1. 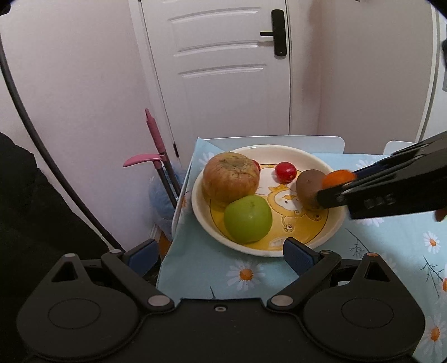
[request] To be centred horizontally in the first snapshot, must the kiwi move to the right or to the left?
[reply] left
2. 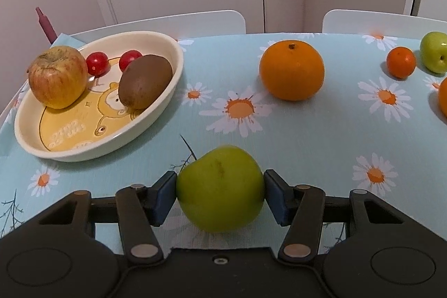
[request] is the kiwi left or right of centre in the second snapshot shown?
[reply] left
